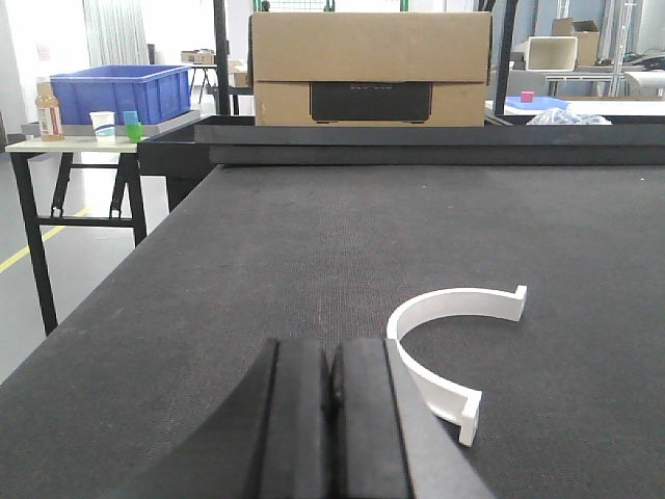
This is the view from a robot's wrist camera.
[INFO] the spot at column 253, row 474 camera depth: 2.8 inches
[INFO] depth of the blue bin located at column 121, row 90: 61.3 inches
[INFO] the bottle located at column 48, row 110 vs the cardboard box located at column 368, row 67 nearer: the cardboard box
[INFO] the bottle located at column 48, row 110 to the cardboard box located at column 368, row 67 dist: 38.7 inches
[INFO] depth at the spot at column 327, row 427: 3.3 inches
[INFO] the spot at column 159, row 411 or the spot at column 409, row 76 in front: the spot at column 159, row 411
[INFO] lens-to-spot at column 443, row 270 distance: 21.9 inches
